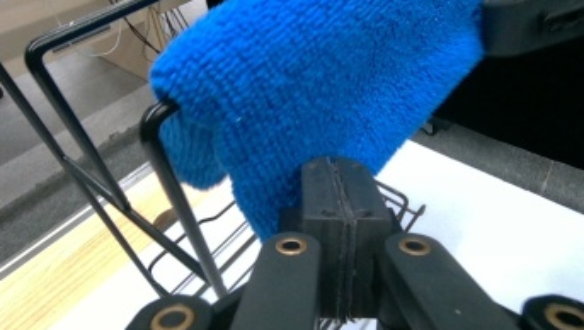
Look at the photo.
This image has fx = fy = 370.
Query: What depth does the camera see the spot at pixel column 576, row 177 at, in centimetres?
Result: 121.6 cm.
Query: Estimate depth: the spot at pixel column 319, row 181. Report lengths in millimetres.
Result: 96 mm.
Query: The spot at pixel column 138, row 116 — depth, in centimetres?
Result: 150.1 cm.
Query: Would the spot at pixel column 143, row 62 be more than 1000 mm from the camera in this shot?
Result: Yes.
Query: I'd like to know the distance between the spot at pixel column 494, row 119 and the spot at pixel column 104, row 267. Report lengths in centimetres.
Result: 113.8 cm.
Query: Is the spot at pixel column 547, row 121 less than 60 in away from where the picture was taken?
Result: Yes.
